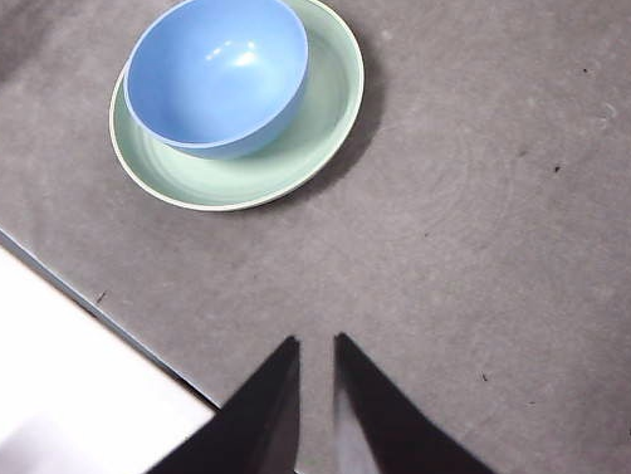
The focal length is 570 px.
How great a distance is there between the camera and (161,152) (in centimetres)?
44.6

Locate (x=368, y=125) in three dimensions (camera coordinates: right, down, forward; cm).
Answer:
(4.0, -8.3, 41.8)

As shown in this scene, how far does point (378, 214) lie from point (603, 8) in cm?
23.1

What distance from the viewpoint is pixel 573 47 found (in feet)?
1.346

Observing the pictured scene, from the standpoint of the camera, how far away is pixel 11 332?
41.1 cm

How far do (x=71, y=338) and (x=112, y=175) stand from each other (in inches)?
5.08

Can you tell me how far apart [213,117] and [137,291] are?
14.4 cm

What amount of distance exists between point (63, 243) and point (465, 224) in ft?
0.971

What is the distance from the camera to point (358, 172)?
40.5 cm

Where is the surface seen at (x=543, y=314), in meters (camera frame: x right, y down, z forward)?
(0.139, 0.047, 0.348)

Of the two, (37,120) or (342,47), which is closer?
(342,47)

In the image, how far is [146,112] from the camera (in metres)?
0.406

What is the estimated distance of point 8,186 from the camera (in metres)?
0.460

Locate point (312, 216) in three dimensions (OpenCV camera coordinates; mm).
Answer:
(-2, -14, 399)

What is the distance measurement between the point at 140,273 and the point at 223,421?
0.342m

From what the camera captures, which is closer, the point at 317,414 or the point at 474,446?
the point at 474,446

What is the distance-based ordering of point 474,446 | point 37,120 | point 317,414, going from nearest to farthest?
point 474,446
point 317,414
point 37,120

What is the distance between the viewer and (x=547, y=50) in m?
0.413

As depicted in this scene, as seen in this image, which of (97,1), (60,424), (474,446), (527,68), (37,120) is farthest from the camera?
(97,1)

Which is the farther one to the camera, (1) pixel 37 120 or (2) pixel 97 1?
(2) pixel 97 1

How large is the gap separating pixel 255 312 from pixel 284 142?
127mm

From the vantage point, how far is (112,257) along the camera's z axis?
41.9 centimetres

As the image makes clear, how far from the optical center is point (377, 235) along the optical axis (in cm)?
38.4
